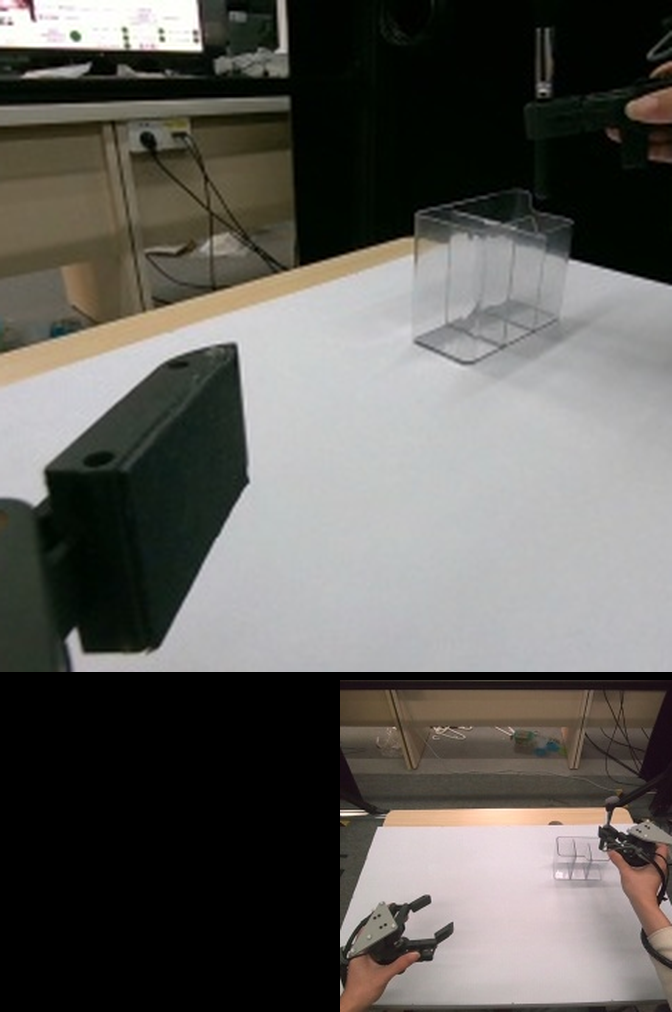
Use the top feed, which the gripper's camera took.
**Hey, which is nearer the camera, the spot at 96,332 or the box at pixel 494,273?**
The box at pixel 494,273 is the nearer one.

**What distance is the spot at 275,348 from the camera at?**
About 0.468 m from the camera.

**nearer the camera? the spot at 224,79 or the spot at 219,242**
The spot at 224,79, by the look of it.

